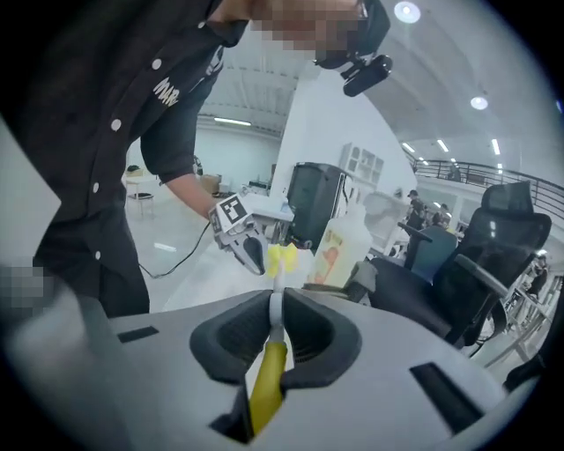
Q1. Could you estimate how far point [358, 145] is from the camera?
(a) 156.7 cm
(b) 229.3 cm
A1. (b) 229.3 cm

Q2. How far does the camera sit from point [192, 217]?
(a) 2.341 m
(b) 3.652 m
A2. (a) 2.341 m

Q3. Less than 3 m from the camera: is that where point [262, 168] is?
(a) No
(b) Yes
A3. (a) No

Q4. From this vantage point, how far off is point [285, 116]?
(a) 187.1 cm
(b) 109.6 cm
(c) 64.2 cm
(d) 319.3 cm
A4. (d) 319.3 cm

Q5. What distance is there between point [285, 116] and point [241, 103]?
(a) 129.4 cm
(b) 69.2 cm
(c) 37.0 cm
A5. (a) 129.4 cm

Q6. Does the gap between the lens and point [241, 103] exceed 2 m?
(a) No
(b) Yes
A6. (b) Yes

